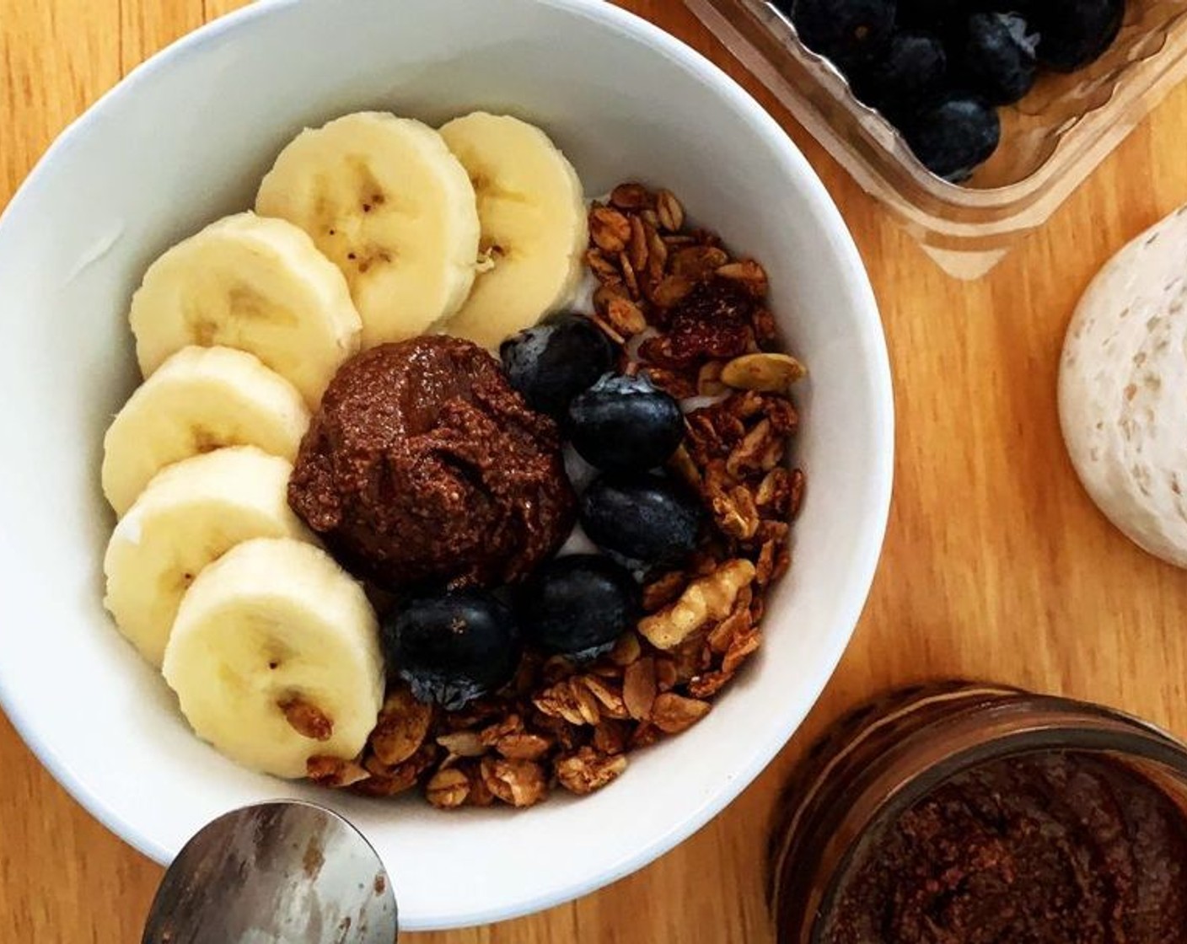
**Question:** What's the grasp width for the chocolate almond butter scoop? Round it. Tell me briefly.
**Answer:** The chocolate almond butter scoop: about 0.04 metres.

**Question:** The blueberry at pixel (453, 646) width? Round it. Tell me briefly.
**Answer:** 0.02 metres or so.

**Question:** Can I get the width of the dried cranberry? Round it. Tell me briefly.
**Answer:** Around 0.01 metres across.

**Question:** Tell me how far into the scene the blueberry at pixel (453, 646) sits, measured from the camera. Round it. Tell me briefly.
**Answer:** Roughly 0.31 metres.

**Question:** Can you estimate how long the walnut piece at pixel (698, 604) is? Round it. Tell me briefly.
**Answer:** I'd guess 0.02 metres.

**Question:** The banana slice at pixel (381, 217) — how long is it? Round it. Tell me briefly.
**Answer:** Probably 0.03 metres.

